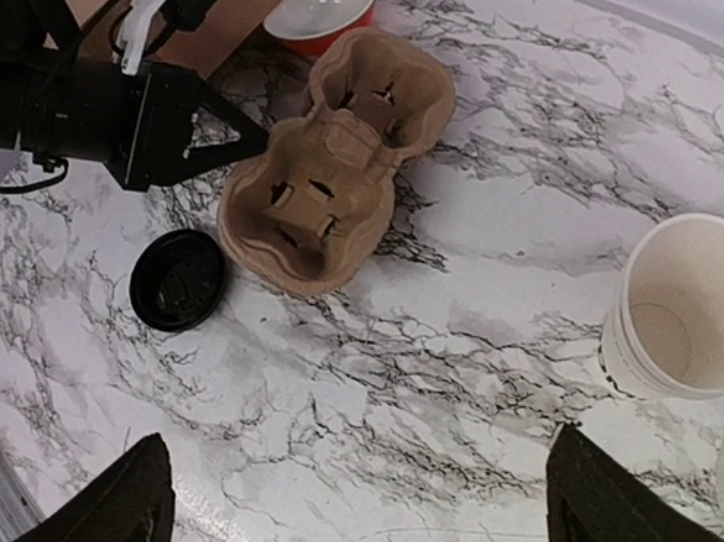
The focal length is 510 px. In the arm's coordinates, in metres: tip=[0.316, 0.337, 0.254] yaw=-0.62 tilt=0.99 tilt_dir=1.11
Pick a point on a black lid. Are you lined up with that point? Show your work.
Black lid: pixel (180, 273)
Where the gripper would land if lowered vertically: (443, 468)
Error right in the image ≈ -0.210 m
Error up in the image ≈ 0.160 m
Image right, in the arm's axes = (cos(yaw), sin(yaw)) = (cos(-0.62), sin(-0.62)) = (0.814, -0.581)
Image up, in the arm's axes = (-sin(yaw), cos(yaw)) = (0.581, 0.814)
Move = error right · image right + error up · image up = -0.210 · (0.814, -0.581) + 0.160 · (0.581, 0.814) = (-0.078, 0.252) m
Target = tip + move = (0.316, 0.337) + (-0.078, 0.252) = (0.238, 0.589) m
Distance to move = √((-0.078)² + 0.252²) = 0.264 m
Lined up (within 0.02 m)? 0.264 ≥ 0.02, so no
